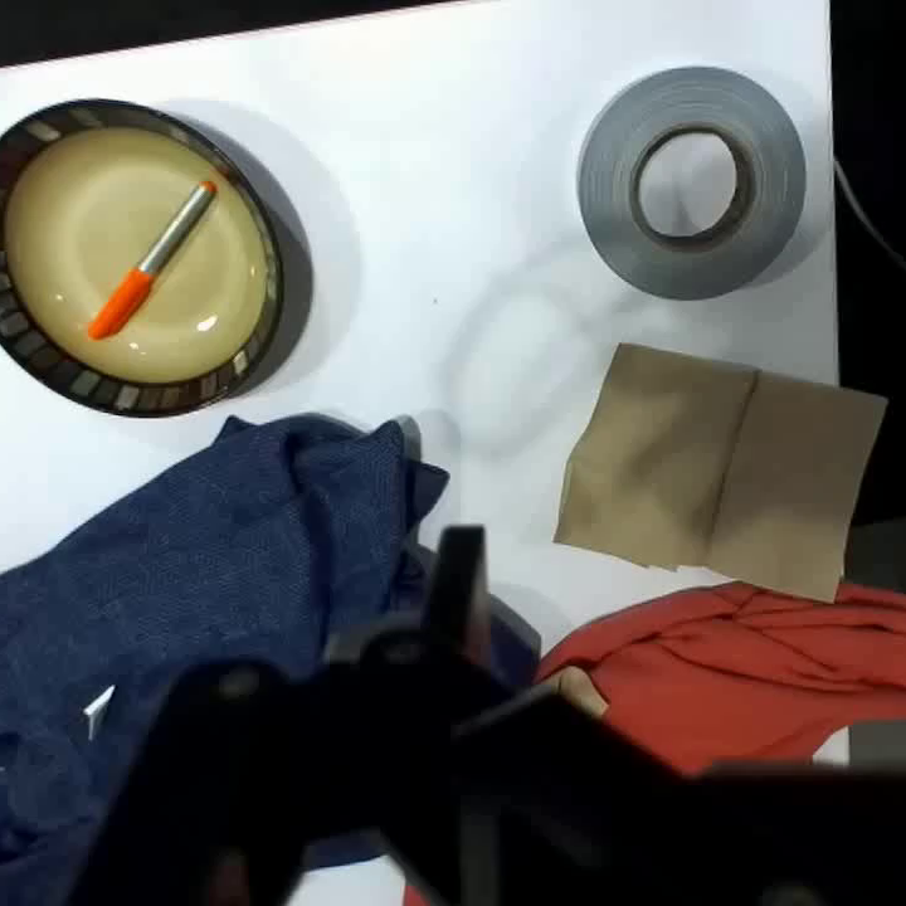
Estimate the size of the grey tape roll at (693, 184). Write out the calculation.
Real size ≈ 15.3 cm
Edge pixels: (692, 68), (692, 298)
Size in pixels = 298 − 68 = 230 px
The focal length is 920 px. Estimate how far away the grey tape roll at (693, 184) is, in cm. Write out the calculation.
Depth = focal length × real size / size in pixels = 920 × 15.3 / 230 = 61.2 cm
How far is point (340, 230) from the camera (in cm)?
64.0
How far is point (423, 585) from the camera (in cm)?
71.3
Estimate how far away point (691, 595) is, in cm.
76.4
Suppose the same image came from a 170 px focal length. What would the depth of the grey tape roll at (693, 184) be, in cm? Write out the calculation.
Depth = focal length × real size / size in pixels = 170 × 15.3 / 230 = 11.3 cm
